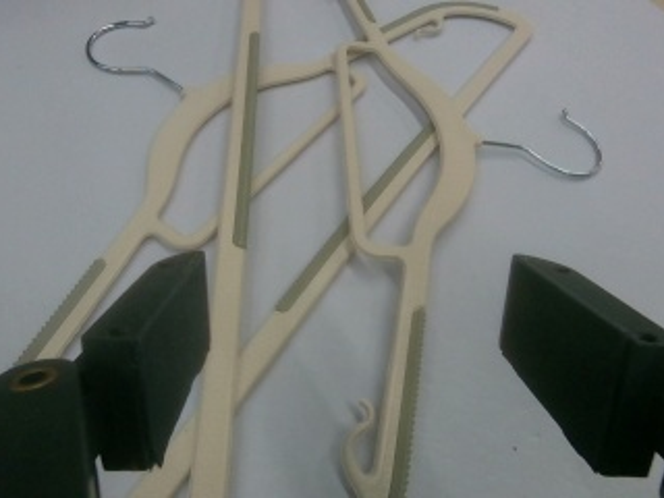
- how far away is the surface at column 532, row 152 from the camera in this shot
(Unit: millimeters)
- about 259 mm
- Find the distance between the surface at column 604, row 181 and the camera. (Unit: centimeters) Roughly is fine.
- about 26 cm
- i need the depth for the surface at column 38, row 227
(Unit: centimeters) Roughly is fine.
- about 19 cm
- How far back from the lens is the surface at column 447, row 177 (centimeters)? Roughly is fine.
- about 23 cm
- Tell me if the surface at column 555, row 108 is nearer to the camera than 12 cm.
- no
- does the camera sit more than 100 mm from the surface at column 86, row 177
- yes
